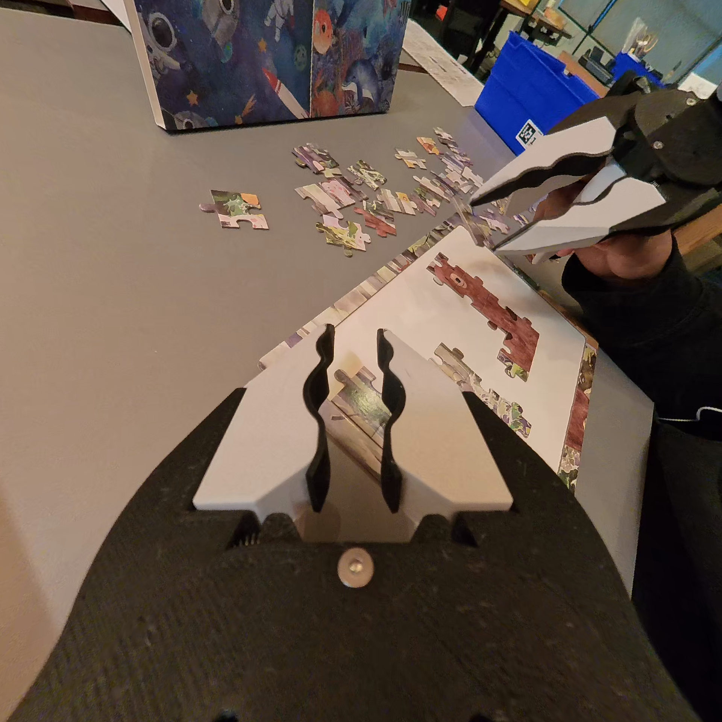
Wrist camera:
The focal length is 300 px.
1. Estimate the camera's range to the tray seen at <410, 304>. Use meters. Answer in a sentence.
Seen from the camera, the tray seen at <410, 304> lies at a depth of 0.242m.
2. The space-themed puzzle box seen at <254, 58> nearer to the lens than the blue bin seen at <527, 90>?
Yep
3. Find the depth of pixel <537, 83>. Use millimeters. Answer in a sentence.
In camera coordinates, pixel <537, 83> has a depth of 477mm.
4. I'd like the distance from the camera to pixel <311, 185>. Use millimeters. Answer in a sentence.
Measured from the camera, pixel <311, 185> is 261mm away.
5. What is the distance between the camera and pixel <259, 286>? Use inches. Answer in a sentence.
In camera coordinates, pixel <259, 286> has a depth of 7.5in.
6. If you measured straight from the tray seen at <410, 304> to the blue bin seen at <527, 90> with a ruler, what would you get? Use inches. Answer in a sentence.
The distance of the tray seen at <410, 304> from the blue bin seen at <527, 90> is about 20.5in.
